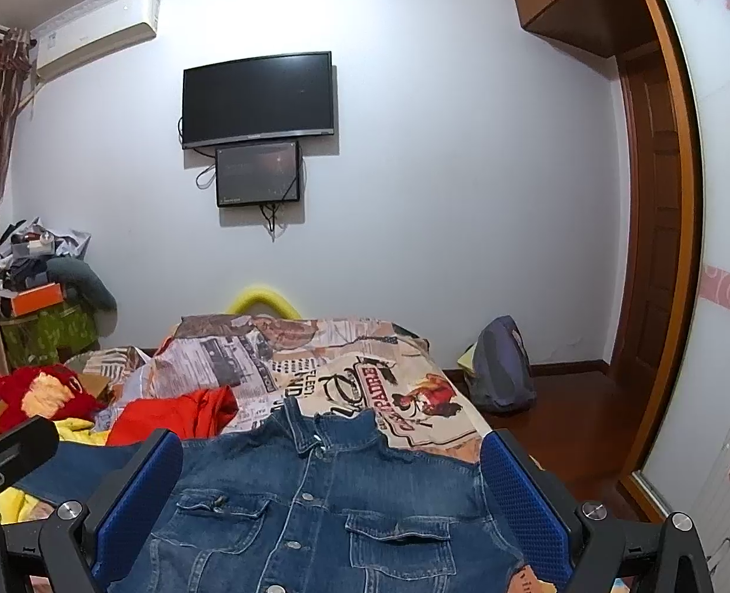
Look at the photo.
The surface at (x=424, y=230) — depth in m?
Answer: 1.71 m.
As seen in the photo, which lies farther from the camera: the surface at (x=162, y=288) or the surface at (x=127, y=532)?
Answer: The surface at (x=162, y=288).
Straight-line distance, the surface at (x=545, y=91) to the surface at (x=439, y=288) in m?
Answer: 1.29 m.
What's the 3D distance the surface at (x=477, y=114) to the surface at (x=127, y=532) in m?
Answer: 1.92 m.
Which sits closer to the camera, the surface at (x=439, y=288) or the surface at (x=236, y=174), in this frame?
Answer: The surface at (x=236, y=174).
